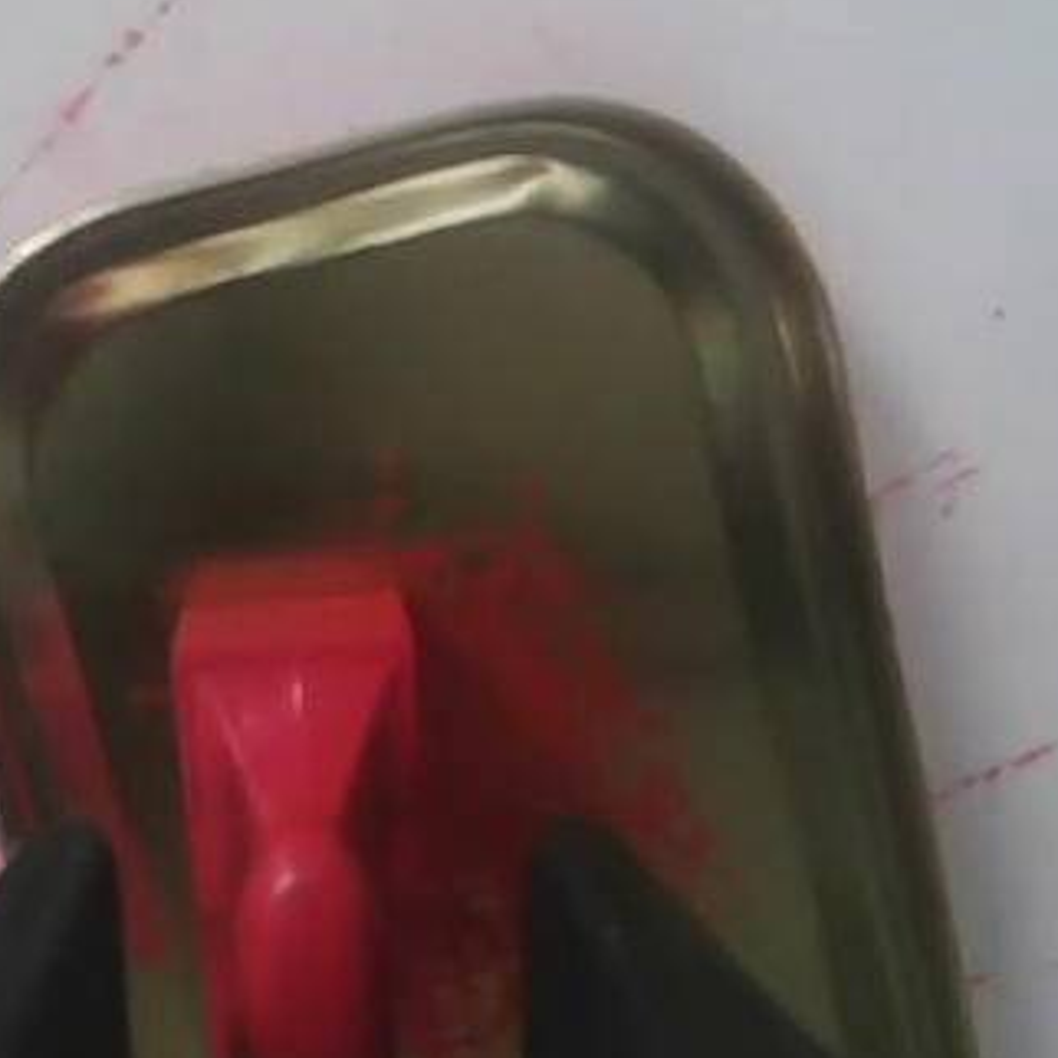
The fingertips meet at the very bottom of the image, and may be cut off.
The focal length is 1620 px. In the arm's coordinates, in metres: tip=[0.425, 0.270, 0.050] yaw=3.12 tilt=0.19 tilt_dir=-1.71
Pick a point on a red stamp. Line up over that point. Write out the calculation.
Red stamp: pixel (294, 731)
Where the gripper would land: (339, 1039)
Gap right in the picture ≈ -0.004 m
Gap up in the picture ≈ 0.024 m
Picture right, in the arm's axes = (cos(yaw), sin(yaw)) = (cos(3.12), sin(3.12)) = (-1.000, 0.022)
Picture up, in the arm's axes = (-sin(yaw), cos(yaw)) = (-0.022, -1.000)
Move = gap right × picture right + gap up × picture up = -0.004 × (-1.000, 0.022) + 0.024 × (-0.022, -1.000) = (0.003, -0.024) m
Goal = tip + move = (0.425, 0.270) + (0.003, -0.024) = (0.428, 0.246) m
Distance to move = √(0.003² + (-0.024)²) = 0.024 m
Lined up before the move (within 0.02 m)? 0.024 ≥ 0.02, so no
